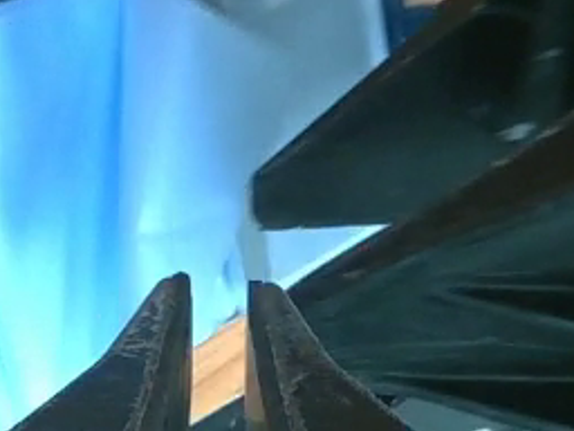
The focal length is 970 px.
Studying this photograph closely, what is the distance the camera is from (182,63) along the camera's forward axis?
0.218m

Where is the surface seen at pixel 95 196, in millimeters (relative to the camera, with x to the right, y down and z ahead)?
(-42, -4, 210)

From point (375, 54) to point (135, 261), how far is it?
0.287 ft

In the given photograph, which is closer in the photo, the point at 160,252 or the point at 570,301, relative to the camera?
the point at 570,301

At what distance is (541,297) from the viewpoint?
15.9cm

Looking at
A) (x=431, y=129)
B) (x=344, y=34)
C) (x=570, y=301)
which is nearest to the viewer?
(x=570, y=301)

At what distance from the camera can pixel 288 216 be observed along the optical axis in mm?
206

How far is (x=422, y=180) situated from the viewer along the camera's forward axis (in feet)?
0.669

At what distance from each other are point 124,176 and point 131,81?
0.021 metres

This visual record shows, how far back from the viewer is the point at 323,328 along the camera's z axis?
16.6 cm

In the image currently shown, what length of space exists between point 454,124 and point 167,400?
11.5 cm

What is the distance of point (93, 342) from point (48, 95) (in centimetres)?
5.9

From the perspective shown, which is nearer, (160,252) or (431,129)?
(431,129)

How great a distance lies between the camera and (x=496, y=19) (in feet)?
0.598

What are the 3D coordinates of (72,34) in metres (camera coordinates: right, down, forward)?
(-0.044, -0.037, 0.197)

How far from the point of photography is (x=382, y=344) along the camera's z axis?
0.168m

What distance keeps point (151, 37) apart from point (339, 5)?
0.058 m

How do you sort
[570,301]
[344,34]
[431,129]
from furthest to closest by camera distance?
[344,34] > [431,129] > [570,301]

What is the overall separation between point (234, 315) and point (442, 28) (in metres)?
0.099

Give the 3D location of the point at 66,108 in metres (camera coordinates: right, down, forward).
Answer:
(-0.046, -0.022, 0.200)

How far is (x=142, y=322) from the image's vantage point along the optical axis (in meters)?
0.122

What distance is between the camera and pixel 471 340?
0.167 metres
